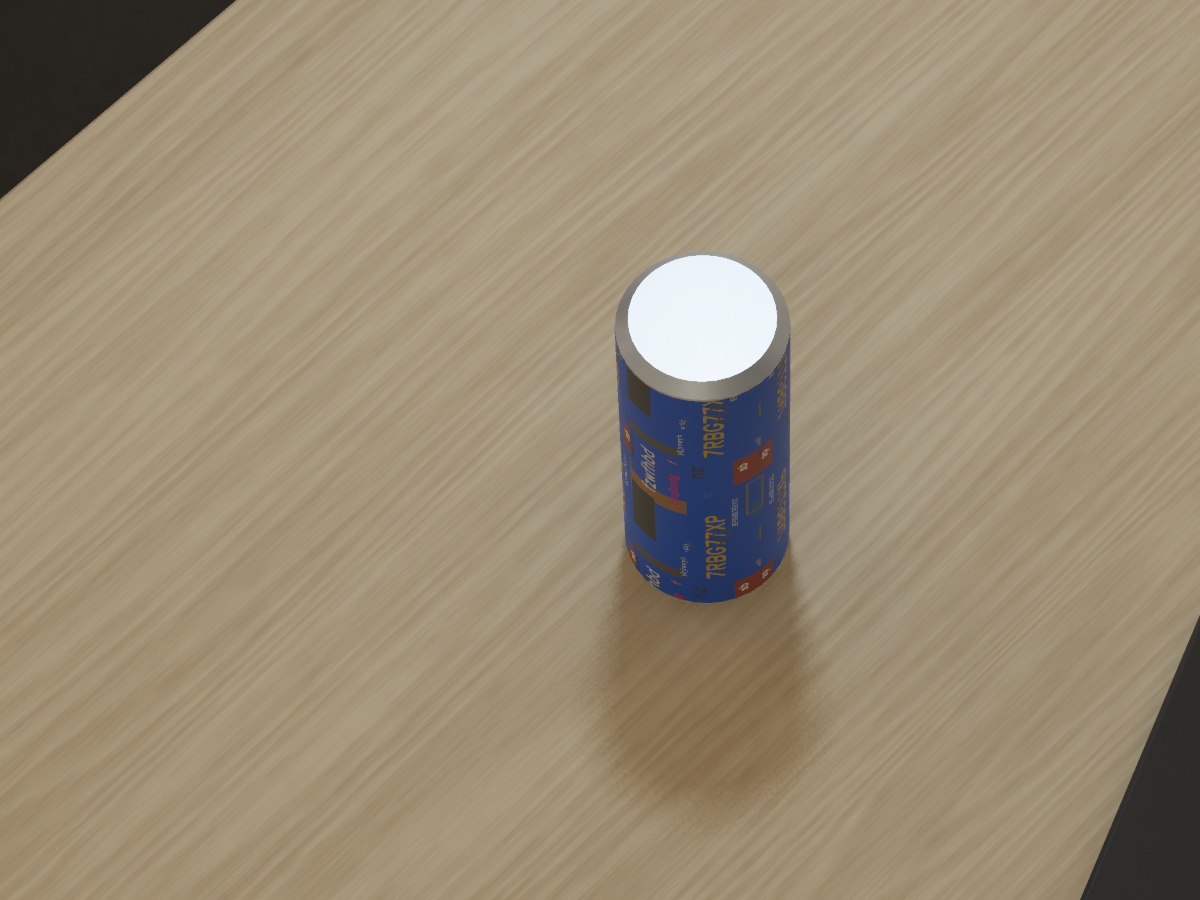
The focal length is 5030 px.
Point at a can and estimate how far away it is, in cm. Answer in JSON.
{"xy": [704, 425], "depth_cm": 151.8}
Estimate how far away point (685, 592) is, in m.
1.609
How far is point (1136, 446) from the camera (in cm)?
164.4
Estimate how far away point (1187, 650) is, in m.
1.596
